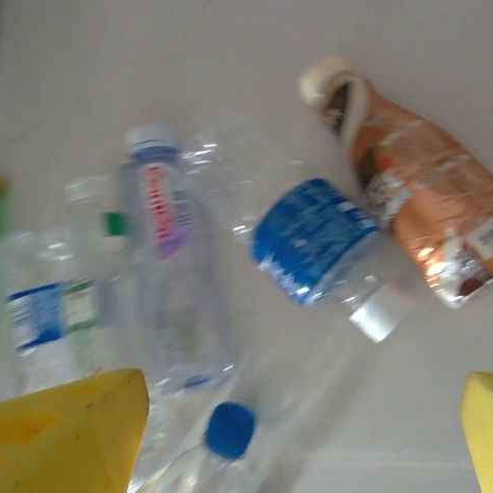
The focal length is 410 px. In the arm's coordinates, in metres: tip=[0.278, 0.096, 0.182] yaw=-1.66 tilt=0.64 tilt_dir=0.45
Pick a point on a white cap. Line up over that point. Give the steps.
White cap: pixel (390, 303)
Spot straight below the gripper: (388, 327)
Gap right in the picture ≈ 0.002 m
Gap up in the picture ≈ 0.012 m
Picture right, in the arm's axes = (cos(yaw), sin(yaw)) = (cos(-1.66), sin(-1.66)) = (-0.089, -0.996)
Picture up, in the arm's axes = (-sin(yaw), cos(yaw)) = (0.996, -0.089)
Move = gap right × picture right + gap up × picture up = 0.002 × (-0.089, -0.996) + 0.012 × (0.996, -0.089) = (0.012, -0.003) m
Goal = tip + move = (0.278, 0.096) + (0.012, -0.003) = (0.290, 0.093) m
Length of the move = √(0.012² + (-0.003)²) = 0.012 m
Lined up before the move (within 0.02 m)? 0.012 < 0.02, so yes
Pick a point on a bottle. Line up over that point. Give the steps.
Bottle: pixel (181, 292)
Spot straight below the gripper: (388, 327)
Gap right in the picture ≈ -0.129 m
Gap up in the picture ≈ 0.016 m
Picture right, in the arm's axes = (cos(yaw), sin(yaw)) = (cos(-1.66), sin(-1.66)) = (-0.089, -0.996)
Picture up, in the arm's axes = (-sin(yaw), cos(yaw)) = (0.996, -0.089)
Move = gap right × picture right + gap up × picture up = -0.129 × (-0.089, -0.996) + 0.016 × (0.996, -0.089) = (0.027, 0.127) m
Goal = tip + move = (0.278, 0.096) + (0.027, 0.127) = (0.305, 0.223) m
Length of the move = √(0.027² + 0.127²) = 0.130 m
Lined up before the move (within 0.02 m)? 0.130 ≥ 0.02, so no
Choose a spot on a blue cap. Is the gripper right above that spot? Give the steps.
Blue cap: pixel (231, 426)
Spot straight below the gripper: (388, 327)
Gap right in the picture ≈ -0.097 m
Gap up in the picture ≈ -0.068 m
Picture right, in the arm's axes = (cos(yaw), sin(yaw)) = (cos(-1.66), sin(-1.66)) = (-0.089, -0.996)
Picture up, in the arm's axes = (-sin(yaw), cos(yaw)) = (0.996, -0.089)
Move = gap right × picture right + gap up × picture up = -0.097 × (-0.089, -0.996) + (-0.068) × (0.996, -0.089) = (-0.059, 0.103) m
Goal = tip + move = (0.278, 0.096) + (-0.059, 0.103) = (0.219, 0.199) m
Length of the move = √((-0.059)² + 0.103²) = 0.119 m
Lined up (within 0.02 m)? 0.119 ≥ 0.02, so no
